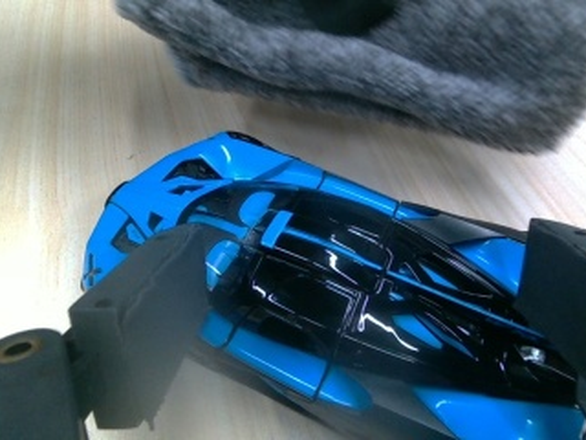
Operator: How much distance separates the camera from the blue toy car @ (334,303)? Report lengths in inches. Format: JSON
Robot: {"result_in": 3.3}
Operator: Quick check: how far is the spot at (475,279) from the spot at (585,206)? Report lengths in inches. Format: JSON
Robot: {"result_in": 3.6}
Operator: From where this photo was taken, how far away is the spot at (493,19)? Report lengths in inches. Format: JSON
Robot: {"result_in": 4.0}
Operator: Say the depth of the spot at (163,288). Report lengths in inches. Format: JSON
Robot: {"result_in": 2.8}
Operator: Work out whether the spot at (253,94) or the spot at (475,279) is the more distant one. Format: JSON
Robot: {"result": "spot at (253,94)"}
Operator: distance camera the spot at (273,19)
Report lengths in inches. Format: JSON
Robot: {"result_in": 5.0}
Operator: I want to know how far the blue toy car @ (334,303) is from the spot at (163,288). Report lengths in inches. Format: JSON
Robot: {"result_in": 1.4}
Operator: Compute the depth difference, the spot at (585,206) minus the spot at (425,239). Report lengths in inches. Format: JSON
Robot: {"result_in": 1.9}
